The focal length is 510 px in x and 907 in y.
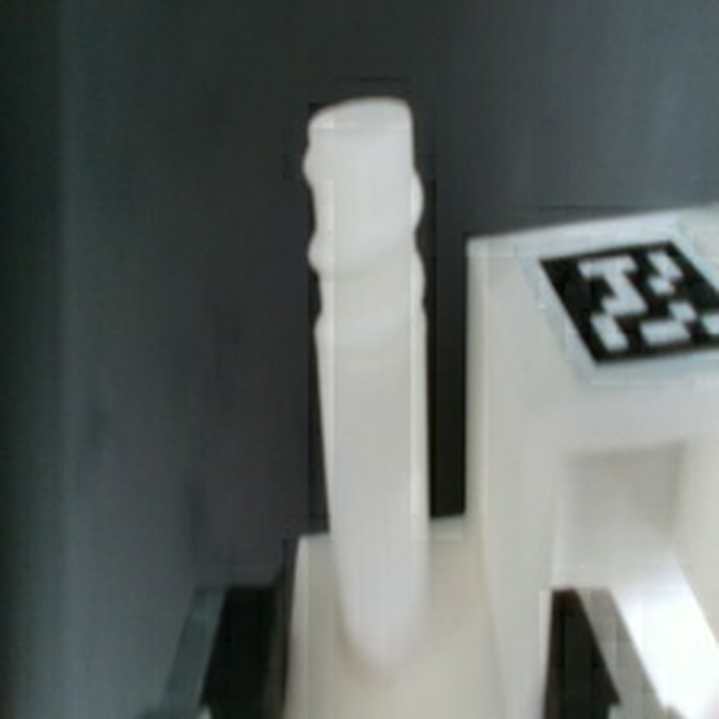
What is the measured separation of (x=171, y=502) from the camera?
14.0 centimetres

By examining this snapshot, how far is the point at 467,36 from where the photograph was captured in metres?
0.139

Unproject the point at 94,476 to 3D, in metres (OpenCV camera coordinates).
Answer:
(-0.074, 0.019, 0.140)

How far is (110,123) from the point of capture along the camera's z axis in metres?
0.139

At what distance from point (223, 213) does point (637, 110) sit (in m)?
0.114

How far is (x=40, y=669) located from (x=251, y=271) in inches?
3.34

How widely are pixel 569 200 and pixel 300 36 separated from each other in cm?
7.8

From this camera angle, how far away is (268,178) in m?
0.139

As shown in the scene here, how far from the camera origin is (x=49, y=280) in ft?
0.457

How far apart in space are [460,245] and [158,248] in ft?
0.272

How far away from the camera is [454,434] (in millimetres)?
136

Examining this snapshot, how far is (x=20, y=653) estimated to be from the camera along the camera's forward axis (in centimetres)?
13.9

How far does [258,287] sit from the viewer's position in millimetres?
139

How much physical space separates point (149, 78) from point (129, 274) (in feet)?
0.100

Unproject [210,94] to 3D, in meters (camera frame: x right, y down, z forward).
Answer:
(-0.042, -0.040, 0.139)

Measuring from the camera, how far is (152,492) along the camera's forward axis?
140 mm

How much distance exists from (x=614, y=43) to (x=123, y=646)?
6.43 inches

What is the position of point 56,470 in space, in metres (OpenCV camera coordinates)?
(-0.085, 0.018, 0.139)
